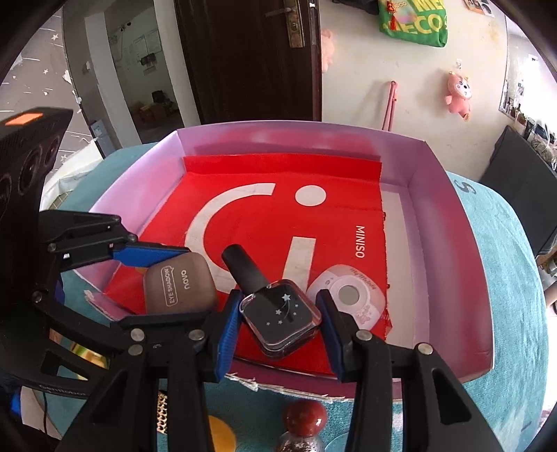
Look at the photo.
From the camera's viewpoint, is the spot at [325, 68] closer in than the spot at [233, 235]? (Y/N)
N
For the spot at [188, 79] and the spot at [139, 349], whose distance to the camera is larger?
spot at [188, 79]
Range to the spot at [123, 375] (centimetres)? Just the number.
4.9
